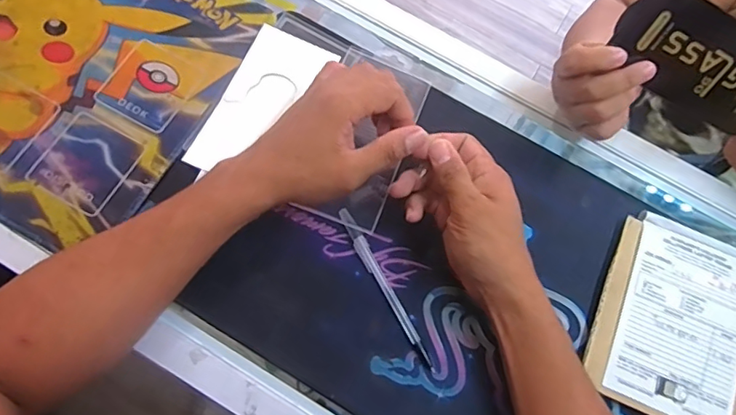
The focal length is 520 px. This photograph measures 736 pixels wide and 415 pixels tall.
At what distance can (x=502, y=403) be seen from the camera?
422 mm

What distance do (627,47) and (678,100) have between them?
0.864ft

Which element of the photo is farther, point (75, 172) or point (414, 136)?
point (75, 172)

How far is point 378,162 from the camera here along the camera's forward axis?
386 millimetres

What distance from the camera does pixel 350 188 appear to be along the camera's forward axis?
389 millimetres

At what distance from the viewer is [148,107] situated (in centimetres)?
48.1

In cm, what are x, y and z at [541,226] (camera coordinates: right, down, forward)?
(16.2, 1.7, 48.9)

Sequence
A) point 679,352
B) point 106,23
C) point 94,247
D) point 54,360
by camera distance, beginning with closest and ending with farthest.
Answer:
point 54,360, point 94,247, point 679,352, point 106,23

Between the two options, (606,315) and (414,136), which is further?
(606,315)

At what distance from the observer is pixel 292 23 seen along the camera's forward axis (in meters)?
0.525

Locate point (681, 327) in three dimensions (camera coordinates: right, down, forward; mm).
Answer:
(268, 103, 446)

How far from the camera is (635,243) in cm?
46.8

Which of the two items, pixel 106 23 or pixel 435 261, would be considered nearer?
pixel 435 261

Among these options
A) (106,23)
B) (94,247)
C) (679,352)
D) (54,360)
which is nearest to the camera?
(54,360)

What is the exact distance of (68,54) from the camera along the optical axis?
19.38 inches

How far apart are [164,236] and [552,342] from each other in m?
0.291

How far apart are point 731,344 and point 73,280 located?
20.75 inches

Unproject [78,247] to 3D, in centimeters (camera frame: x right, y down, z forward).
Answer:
(-21.3, 3.0, 38.4)

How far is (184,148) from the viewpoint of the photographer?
464 mm

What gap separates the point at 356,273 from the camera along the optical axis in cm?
45.0

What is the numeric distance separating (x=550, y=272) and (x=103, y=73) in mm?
451

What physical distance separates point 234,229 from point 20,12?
32.2 cm

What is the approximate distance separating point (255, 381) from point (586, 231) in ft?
1.048
